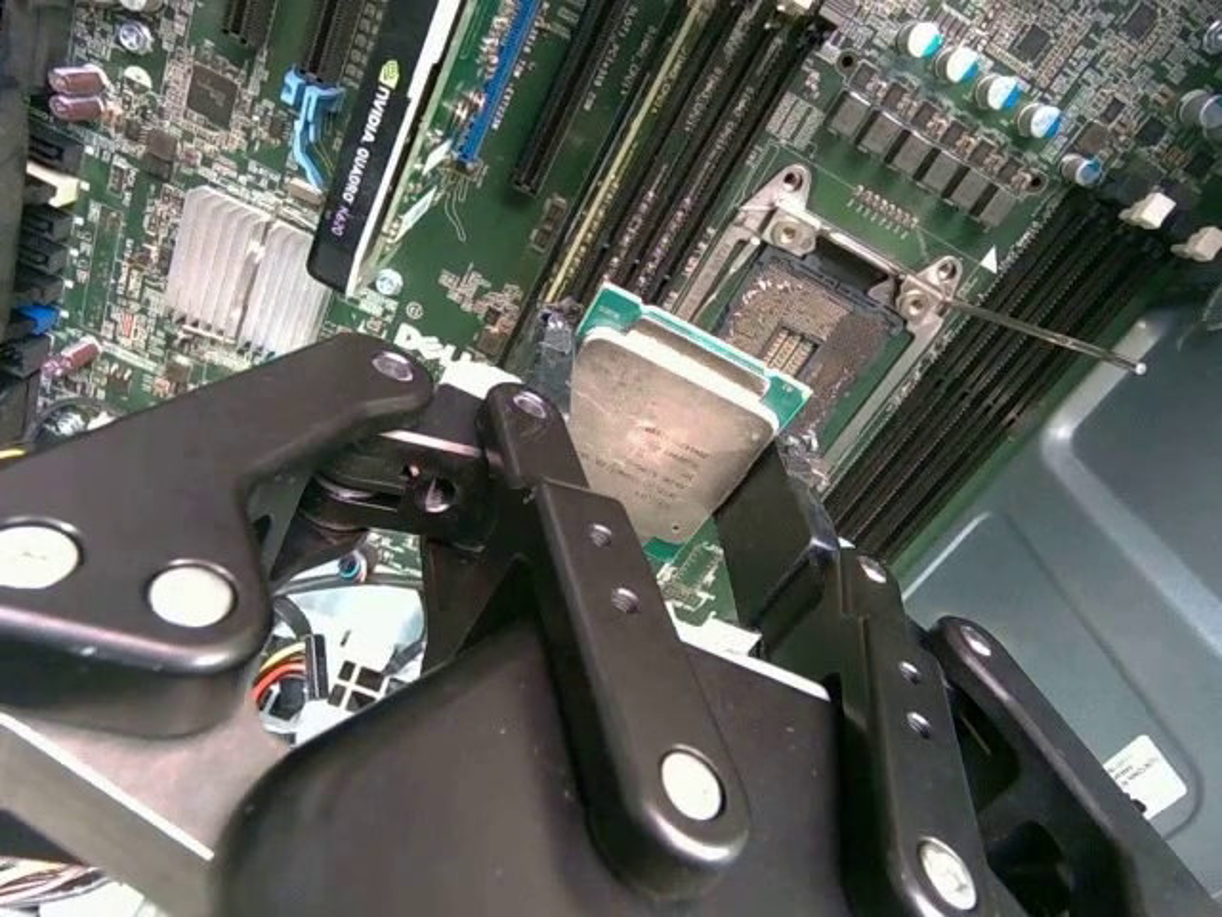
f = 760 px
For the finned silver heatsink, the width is four centimetres.
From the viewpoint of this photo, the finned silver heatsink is twenty-two centimetres away.
